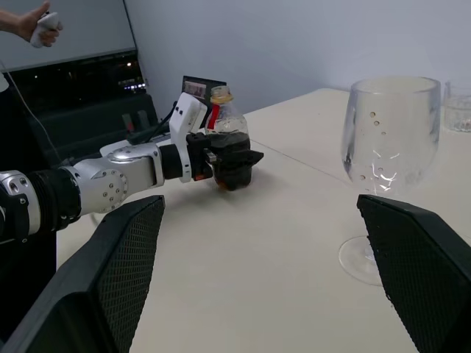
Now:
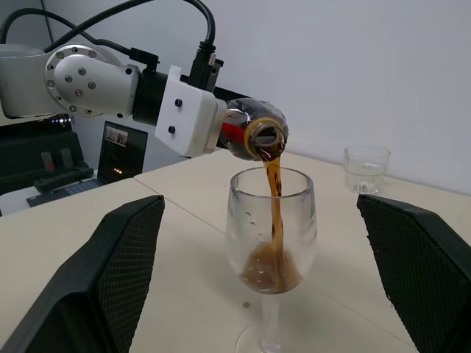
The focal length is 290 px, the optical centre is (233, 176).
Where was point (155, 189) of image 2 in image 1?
hidden
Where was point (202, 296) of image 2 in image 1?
[301, 219]
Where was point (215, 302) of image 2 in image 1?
[315, 224]
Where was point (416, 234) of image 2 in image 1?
on the gripper
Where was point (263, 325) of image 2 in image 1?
[365, 242]
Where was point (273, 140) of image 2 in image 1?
moved
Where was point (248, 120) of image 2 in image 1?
moved
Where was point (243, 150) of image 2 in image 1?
moved
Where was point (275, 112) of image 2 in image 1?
moved
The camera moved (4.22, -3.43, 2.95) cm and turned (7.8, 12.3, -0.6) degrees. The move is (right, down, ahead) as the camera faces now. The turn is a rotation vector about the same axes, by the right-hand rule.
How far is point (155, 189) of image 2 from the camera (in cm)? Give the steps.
Match in image 1: hidden, so can't triangulate
Estimated depth ≈ 62.5 cm
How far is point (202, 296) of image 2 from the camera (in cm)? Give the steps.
Match in image 1: (301, 219)
Lens distortion: small
Corrected for the turn = (301, 219) rotated by (-7.8, -12.3, 0.6) degrees = (238, 259)
Shift in y = 259 − 296 = -37 px
Pixels from centre = 259 − 176 = 83 px
Depth = (focal length × move down − pixels from centre × move ahead) ÷ shift = (290 × (-3.43) − 83 × 2.95) ÷ (-37) = (-994.7 − 244.85) ÷ (-37) = -1239.55 ÷ (-37) = 33.5 cm
